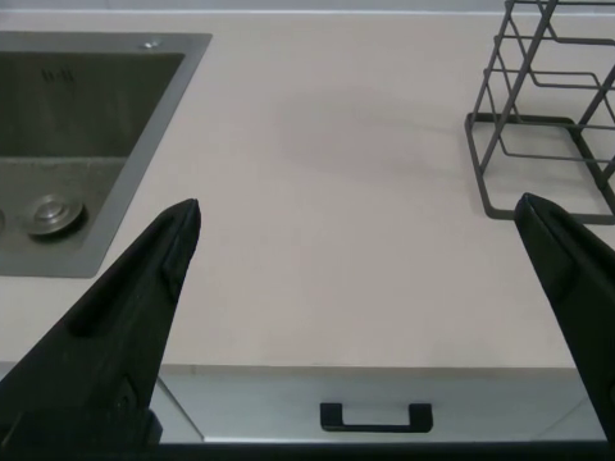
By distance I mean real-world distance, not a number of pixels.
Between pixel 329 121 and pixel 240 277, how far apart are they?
0.700ft

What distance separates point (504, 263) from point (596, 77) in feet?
1.160

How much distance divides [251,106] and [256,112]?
13 millimetres

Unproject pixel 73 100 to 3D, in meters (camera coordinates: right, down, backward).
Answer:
(-0.333, -0.185, -0.612)

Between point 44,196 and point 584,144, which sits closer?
point 584,144

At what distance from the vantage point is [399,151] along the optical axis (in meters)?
0.402

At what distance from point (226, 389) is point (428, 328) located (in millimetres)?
147

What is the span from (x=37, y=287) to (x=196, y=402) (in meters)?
0.144

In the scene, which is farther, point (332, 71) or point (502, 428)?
point (332, 71)

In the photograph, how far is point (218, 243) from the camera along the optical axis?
33.0 centimetres

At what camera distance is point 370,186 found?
14.54 inches

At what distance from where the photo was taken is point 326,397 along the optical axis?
1.022 feet

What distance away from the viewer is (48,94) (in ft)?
1.999

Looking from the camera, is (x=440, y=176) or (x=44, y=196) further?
(x=44, y=196)

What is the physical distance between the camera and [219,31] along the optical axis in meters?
0.604

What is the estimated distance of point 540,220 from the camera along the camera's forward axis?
0.110m

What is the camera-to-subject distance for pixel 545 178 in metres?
0.371

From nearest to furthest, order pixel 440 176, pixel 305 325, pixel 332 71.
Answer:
pixel 305 325 → pixel 440 176 → pixel 332 71

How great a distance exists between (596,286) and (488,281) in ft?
0.722

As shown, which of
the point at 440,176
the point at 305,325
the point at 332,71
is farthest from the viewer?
the point at 332,71

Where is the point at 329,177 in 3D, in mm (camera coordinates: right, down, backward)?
(20, -48, -379)

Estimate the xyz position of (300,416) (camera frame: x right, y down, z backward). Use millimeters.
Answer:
(-6, 159, -353)

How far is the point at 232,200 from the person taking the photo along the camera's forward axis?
36.2 cm
